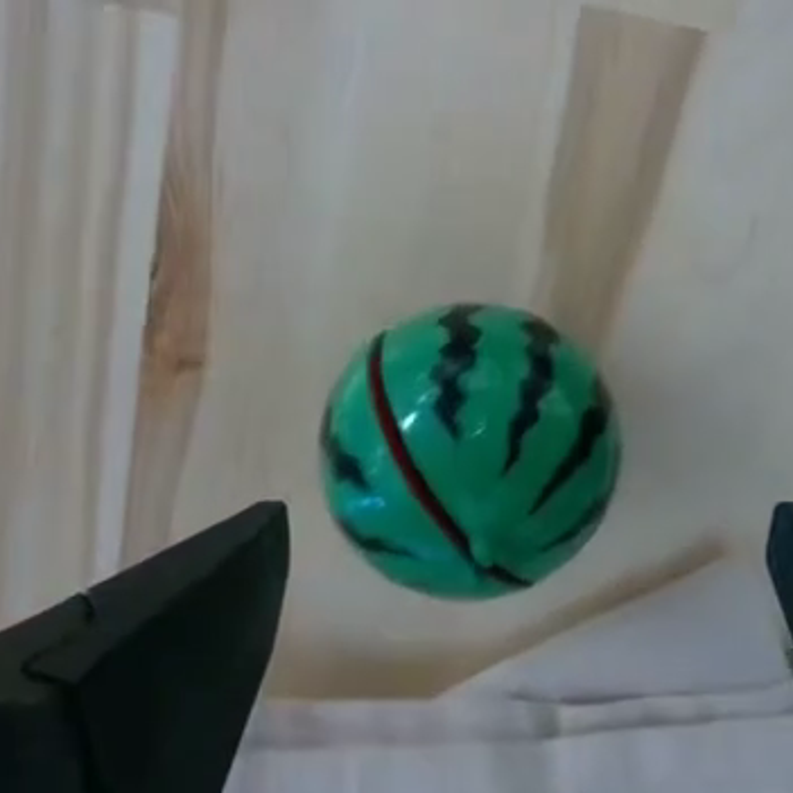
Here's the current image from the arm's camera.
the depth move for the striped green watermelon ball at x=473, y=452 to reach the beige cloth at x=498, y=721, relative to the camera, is farther
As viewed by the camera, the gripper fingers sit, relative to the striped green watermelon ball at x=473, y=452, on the right.
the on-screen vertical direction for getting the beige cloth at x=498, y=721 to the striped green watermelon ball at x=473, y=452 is up
